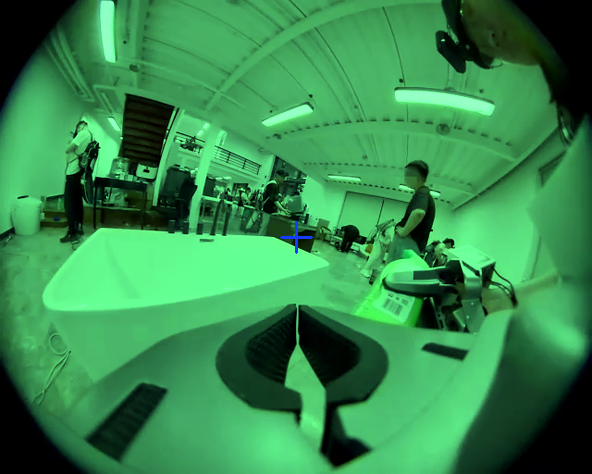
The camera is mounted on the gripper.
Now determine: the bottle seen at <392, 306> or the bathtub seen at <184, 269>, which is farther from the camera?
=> the bathtub
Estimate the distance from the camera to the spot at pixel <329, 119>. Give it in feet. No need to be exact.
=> 8 ft
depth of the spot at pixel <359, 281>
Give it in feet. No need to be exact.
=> 8 ft
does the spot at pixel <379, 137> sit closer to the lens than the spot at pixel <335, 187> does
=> yes
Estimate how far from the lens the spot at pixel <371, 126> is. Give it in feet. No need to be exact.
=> 7 ft
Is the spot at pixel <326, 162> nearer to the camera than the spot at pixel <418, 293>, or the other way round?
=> the spot at pixel <418, 293>
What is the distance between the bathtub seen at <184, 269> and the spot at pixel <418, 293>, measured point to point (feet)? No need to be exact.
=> 2 ft
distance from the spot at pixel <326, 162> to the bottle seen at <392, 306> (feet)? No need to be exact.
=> 17 ft
